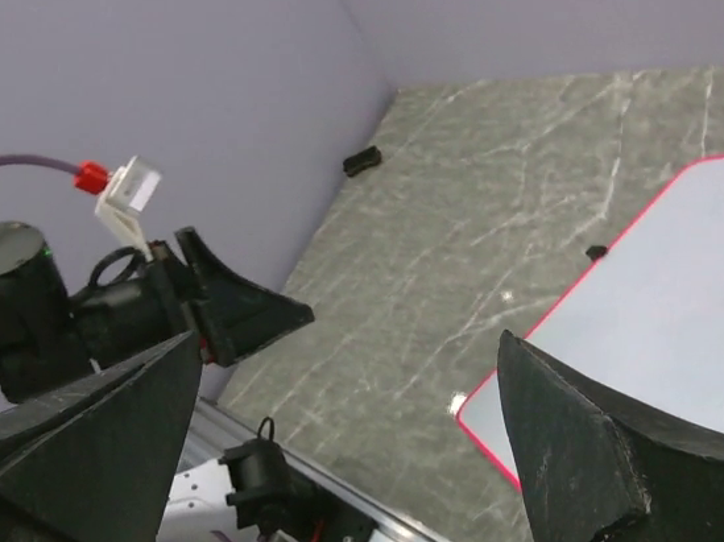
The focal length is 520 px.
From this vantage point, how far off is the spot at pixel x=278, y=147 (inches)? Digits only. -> 34.8
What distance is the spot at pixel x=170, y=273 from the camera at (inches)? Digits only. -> 14.1
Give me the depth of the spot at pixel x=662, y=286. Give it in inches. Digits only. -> 17.9
